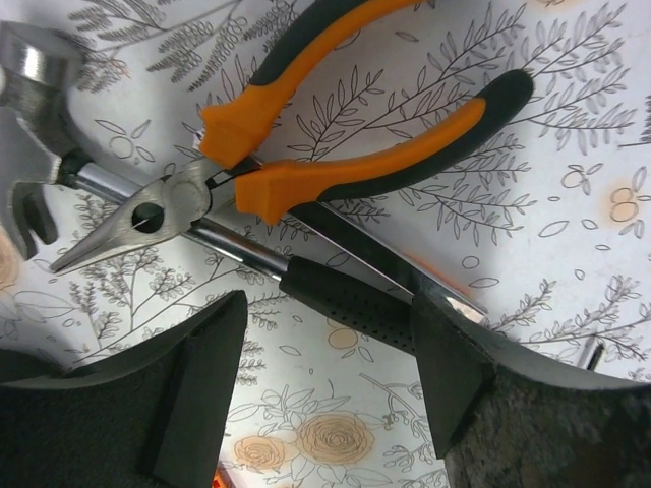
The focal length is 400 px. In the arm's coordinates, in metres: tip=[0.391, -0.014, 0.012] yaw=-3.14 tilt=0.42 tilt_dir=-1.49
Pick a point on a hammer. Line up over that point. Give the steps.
Hammer: pixel (351, 300)
Going straight down, the gripper lands at: (327, 298)
Offset right in the picture ≈ 0.009 m
Offset up in the picture ≈ 0.001 m
Picture right, in the arm's axes = (cos(yaw), sin(yaw)) = (cos(-3.14), sin(-3.14)) = (-1.000, -0.002)
Picture up, in the arm's axes = (-sin(yaw), cos(yaw)) = (0.002, -1.000)
Move = offset right × picture right + offset up × picture up = 0.009 × (-1.000, -0.002) + 0.001 × (0.002, -1.000) = (-0.009, -0.001) m
Target = tip + move = (0.391, -0.014) + (-0.009, -0.001) = (0.382, -0.015) m
Length of the move = √((-0.009)² + (-0.001)²) = 0.009 m
Lined up already (within 0.02 m)? 0.009 < 0.02, so yes
